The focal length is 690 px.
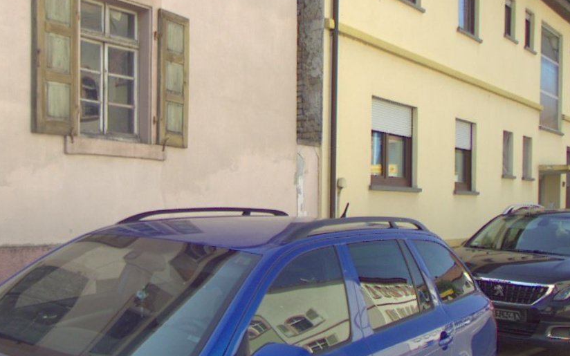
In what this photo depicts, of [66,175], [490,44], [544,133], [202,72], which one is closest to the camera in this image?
[66,175]

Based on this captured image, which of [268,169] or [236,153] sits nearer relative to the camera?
[236,153]

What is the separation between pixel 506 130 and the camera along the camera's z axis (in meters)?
16.5

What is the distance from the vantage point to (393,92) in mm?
11667

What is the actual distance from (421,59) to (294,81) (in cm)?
398

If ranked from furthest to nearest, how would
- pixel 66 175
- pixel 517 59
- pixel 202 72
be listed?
1. pixel 517 59
2. pixel 202 72
3. pixel 66 175

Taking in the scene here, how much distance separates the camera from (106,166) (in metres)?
6.52

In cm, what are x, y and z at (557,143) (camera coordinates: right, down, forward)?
(705, -84, 1999)

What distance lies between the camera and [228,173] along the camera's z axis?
8.16m

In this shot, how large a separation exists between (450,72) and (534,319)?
23.9 ft

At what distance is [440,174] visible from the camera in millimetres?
13326

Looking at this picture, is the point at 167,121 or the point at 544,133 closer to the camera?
the point at 167,121

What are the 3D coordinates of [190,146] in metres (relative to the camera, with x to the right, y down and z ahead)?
(-1.06, -0.33, 7.59)

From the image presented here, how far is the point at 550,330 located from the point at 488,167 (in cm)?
873

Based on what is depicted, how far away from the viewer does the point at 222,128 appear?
807 cm

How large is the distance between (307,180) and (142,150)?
3.27 meters

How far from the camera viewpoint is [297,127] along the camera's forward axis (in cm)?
939

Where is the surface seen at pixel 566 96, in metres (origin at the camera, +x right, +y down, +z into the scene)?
(7.53, -2.12, 20.77)

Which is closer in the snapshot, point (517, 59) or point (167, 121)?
point (167, 121)

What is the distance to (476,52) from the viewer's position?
14822 millimetres

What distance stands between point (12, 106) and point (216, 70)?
2.88 m

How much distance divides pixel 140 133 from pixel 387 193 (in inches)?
214

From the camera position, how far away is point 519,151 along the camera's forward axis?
56.3 ft
